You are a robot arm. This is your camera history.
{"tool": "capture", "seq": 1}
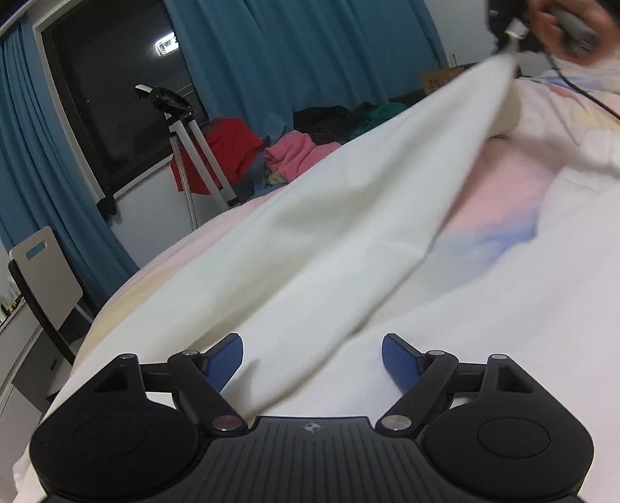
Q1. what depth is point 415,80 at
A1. Approx. 1.62 m.

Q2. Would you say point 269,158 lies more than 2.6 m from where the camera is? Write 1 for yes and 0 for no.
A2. 0

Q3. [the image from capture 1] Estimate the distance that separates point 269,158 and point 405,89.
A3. Approx. 1.11 m.

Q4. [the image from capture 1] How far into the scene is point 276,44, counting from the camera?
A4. Approx. 1.31 m.

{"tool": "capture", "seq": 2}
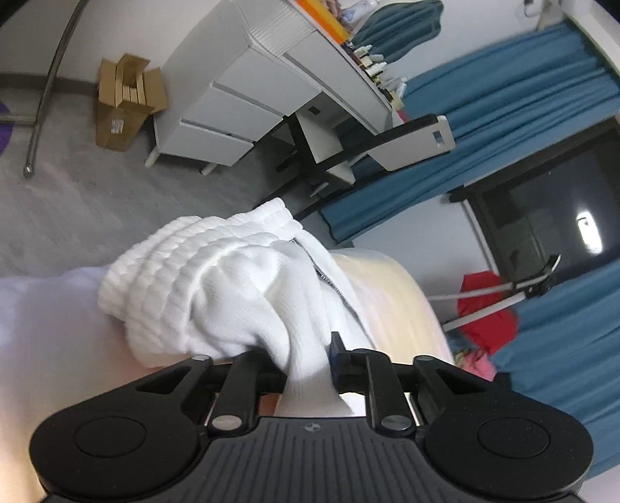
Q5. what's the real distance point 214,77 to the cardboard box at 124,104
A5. Approx. 0.32 m.

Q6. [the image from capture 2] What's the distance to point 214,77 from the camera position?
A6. Approx. 0.71 m.

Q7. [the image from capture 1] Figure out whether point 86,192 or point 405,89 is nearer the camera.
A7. Point 86,192.

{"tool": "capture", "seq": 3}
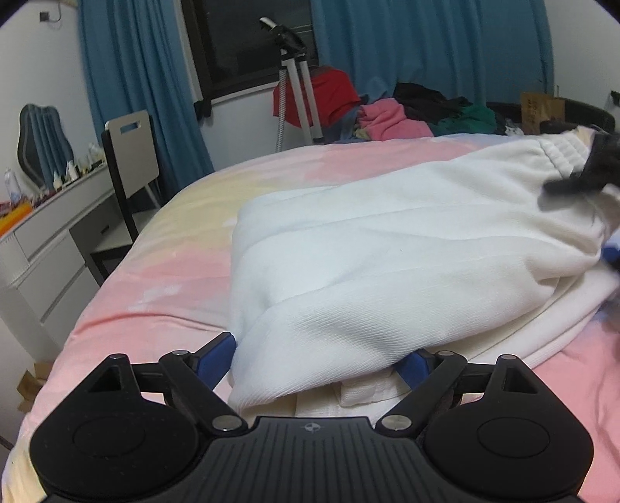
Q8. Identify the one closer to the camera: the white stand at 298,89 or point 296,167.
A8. Point 296,167.

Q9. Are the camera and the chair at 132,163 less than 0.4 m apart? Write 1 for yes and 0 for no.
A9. 0

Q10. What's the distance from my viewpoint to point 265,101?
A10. Approx. 1.58 m.

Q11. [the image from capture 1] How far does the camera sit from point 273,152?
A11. Approx. 1.33 m.

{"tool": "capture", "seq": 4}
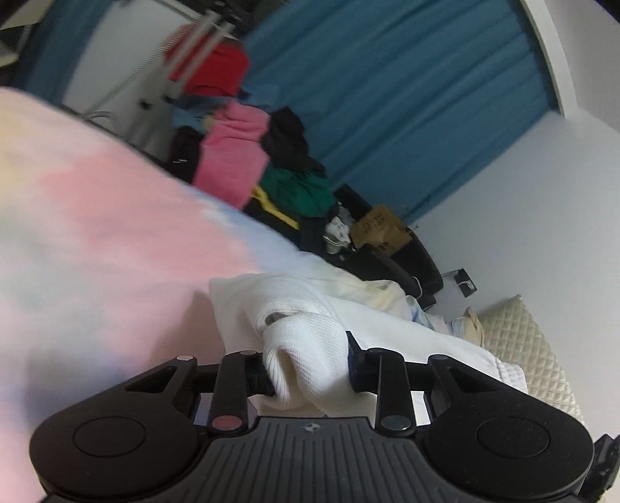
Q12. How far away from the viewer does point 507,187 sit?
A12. Approx. 1.63 m.

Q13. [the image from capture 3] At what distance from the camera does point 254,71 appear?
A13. Approx. 1.54 m.

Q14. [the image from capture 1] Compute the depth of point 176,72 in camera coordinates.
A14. Approx. 1.29 m.

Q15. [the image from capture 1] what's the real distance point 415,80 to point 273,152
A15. Approx. 1.21 m.

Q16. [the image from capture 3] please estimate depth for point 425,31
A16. Approx. 1.22 m.

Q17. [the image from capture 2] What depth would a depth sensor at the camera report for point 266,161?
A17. Approx. 1.71 m.

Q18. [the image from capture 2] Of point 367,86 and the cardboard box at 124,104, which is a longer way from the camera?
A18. Point 367,86.

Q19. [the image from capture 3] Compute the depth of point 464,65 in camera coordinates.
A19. Approx. 1.32 m.

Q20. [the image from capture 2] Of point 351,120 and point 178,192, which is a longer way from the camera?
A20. Point 351,120.

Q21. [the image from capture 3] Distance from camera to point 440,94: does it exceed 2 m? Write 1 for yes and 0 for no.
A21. 0

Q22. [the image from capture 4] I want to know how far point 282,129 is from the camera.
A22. Approx. 1.40 m.

